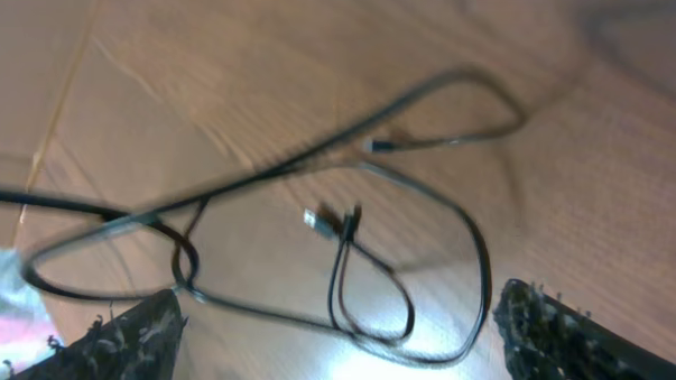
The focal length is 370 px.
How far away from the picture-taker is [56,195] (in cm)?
65.1

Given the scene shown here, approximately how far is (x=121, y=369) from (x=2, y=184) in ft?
2.797

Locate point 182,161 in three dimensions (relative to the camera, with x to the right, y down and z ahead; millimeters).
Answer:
(-206, -37, 475)

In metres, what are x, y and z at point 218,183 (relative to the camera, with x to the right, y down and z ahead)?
(-0.145, -0.008, 0.437)

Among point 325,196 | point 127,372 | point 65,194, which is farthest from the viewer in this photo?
point 65,194

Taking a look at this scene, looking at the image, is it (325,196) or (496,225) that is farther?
(325,196)

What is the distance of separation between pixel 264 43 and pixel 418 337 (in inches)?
13.75

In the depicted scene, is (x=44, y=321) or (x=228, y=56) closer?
(x=228, y=56)

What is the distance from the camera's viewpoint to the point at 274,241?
387 millimetres

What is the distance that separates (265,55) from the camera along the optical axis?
415mm

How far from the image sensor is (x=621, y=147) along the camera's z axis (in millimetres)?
245

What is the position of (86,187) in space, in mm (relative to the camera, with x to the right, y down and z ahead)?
(-422, -4, 597)

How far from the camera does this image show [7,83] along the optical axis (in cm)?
60.0

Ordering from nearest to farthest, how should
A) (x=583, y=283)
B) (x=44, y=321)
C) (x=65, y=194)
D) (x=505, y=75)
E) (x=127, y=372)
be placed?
(x=127, y=372)
(x=583, y=283)
(x=505, y=75)
(x=65, y=194)
(x=44, y=321)

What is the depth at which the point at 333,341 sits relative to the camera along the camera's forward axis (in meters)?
0.342

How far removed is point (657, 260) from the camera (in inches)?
9.13

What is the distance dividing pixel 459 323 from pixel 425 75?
0.208 m

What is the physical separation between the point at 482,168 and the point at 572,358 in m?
0.236

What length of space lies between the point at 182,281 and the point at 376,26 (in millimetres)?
377

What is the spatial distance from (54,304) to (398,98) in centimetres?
69.2

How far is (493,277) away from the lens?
27.8cm

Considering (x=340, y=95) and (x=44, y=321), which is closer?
(x=340, y=95)

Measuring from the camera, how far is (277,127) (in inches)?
15.60
